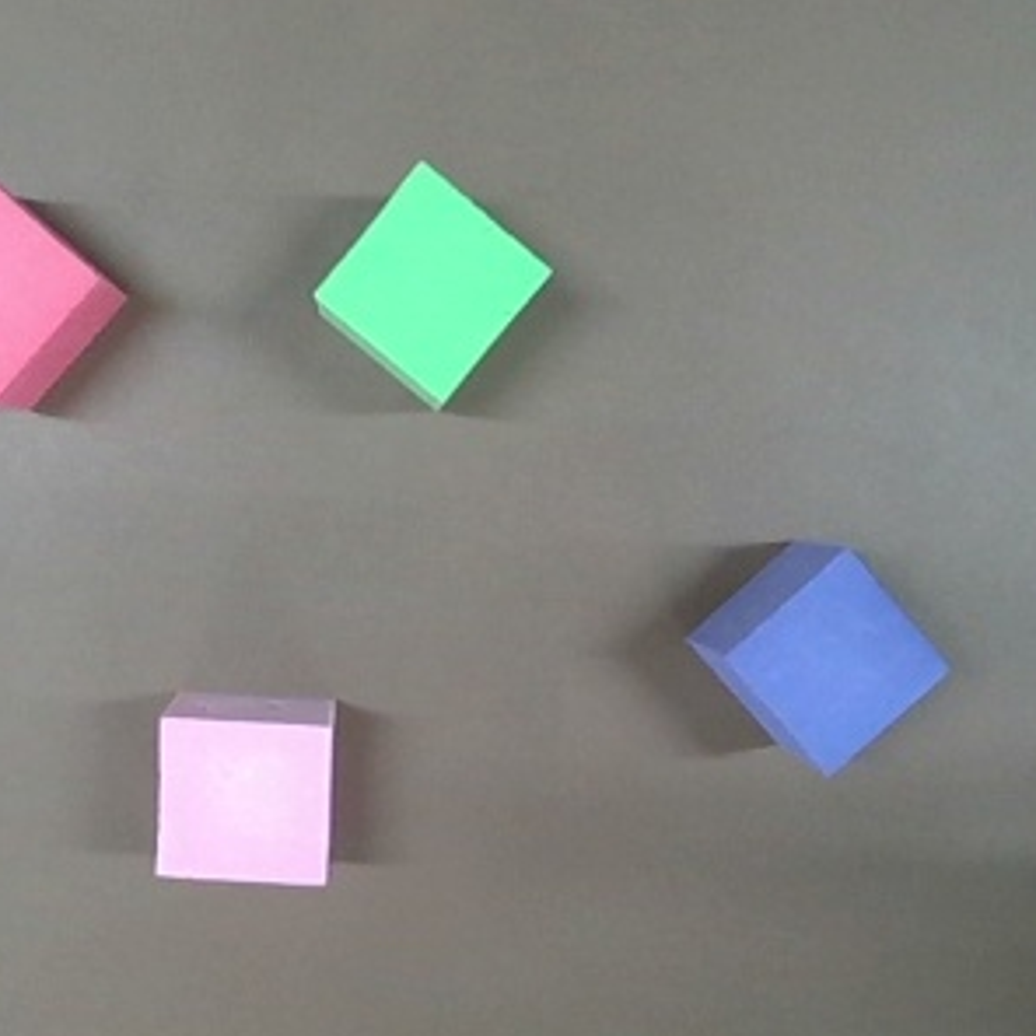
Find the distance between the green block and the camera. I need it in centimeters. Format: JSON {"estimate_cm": 47.3}
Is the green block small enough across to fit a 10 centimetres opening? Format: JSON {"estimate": true}
